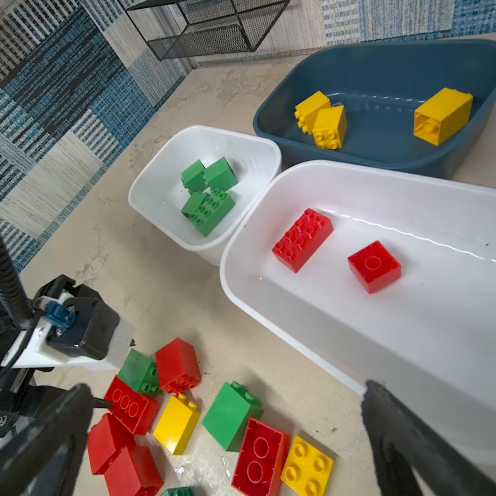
Question: In standard pixel coordinates, does the long green brick @ [236, 407] have a larger x-coordinate than the yellow lego @ [443, 114]?
A: yes
B: no
Answer: B

Question: Which side of the yellow lego @ [443, 114] is the midpoint between the yellow lego @ [443, 114] and the long green brick @ [236, 407], left or right?
A: right
B: left
Answer: B

